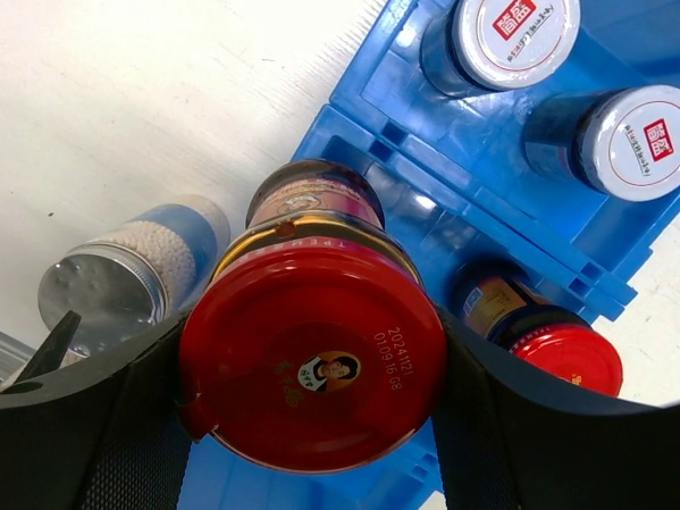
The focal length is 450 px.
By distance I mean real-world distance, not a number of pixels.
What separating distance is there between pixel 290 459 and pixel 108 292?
13.8cm

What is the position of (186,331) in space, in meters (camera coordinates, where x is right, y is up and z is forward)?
(-0.036, -0.018, 0.103)

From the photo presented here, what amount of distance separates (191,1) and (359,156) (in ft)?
0.57

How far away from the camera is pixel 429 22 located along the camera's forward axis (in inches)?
11.90

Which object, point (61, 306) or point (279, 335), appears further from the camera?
point (61, 306)

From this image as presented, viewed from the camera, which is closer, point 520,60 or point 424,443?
point 520,60

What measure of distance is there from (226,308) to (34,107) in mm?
322

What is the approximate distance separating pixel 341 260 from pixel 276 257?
0.047 ft

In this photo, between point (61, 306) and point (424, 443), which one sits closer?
point (61, 306)

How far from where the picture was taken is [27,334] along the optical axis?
37.7 centimetres

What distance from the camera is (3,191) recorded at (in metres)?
0.34

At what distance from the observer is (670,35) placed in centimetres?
25.8

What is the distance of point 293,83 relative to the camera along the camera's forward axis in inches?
12.59

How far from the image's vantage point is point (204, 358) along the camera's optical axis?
10.3 cm

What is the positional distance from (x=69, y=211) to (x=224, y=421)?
12.21 inches

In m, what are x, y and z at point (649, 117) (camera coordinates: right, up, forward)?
(0.163, 0.072, 0.234)

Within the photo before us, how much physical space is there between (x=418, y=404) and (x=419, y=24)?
0.912 ft

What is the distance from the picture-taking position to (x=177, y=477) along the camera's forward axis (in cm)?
11.4

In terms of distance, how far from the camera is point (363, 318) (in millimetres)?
102

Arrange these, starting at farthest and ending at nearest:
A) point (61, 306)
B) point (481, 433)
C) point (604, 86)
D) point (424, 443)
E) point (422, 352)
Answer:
point (604, 86), point (424, 443), point (61, 306), point (422, 352), point (481, 433)

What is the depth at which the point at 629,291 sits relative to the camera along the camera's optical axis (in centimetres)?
25.0

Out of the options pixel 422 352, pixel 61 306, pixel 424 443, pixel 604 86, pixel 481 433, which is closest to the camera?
pixel 481 433

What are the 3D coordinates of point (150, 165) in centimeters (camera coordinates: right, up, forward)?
(-14.4, 6.8, 33.6)
